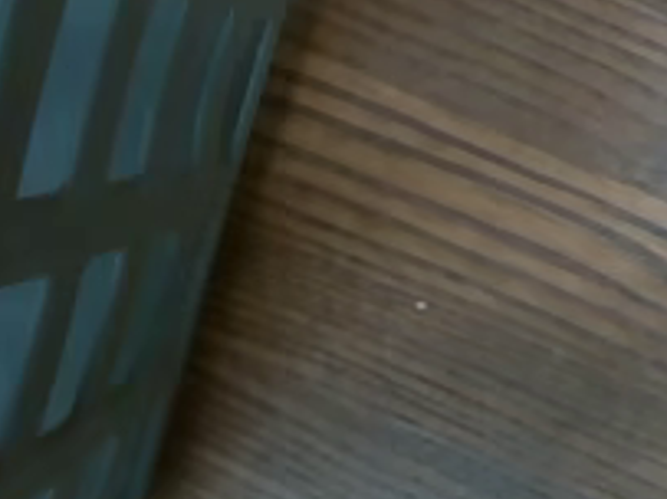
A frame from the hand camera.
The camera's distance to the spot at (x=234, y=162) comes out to 8.8 inches.
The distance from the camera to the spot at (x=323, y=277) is 9.8 inches.
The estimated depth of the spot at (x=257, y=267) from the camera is 10.0 inches.
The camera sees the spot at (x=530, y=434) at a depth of 9.4 inches.
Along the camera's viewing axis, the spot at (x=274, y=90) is 9.8 inches out.
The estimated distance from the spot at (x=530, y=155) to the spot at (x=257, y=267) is 2.6 inches.
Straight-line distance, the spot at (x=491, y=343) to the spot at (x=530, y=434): 0.9 inches.
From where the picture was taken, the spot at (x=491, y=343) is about 9.4 inches away.
